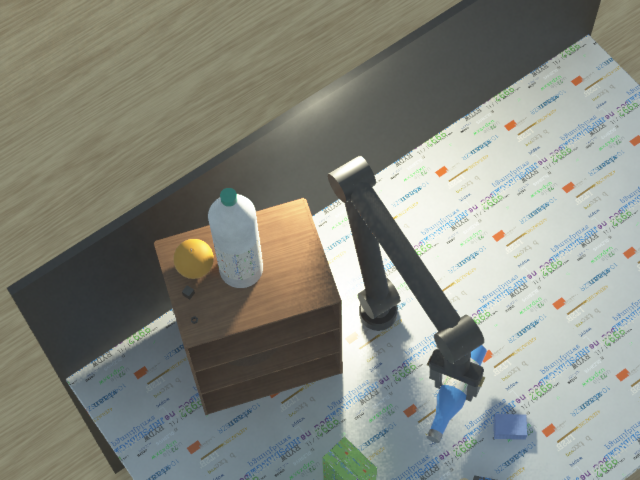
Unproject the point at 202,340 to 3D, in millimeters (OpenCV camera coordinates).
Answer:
(-229, 196, 2535)

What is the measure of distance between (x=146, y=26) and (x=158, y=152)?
48.3cm

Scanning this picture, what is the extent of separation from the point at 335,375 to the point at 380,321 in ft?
0.523

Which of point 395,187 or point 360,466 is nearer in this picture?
point 360,466

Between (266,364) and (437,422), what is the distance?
1.267 feet

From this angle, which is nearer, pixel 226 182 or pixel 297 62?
pixel 226 182

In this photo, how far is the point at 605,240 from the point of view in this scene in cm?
306.8

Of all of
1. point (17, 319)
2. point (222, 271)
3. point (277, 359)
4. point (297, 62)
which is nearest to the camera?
point (222, 271)

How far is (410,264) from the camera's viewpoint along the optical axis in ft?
8.315

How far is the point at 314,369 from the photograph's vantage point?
9.625 ft

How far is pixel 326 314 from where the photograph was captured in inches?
106.29

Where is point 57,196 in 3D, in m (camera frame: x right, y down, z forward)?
(-0.810, -0.134, 4.008)

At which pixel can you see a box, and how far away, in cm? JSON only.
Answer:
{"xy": [510, 426], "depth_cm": 283.9}

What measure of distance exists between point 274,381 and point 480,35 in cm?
90.7

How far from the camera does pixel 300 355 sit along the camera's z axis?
280.5cm

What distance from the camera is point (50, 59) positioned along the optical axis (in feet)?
13.881

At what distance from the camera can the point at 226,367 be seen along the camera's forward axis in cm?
279.6

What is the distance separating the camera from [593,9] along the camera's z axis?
3220 mm
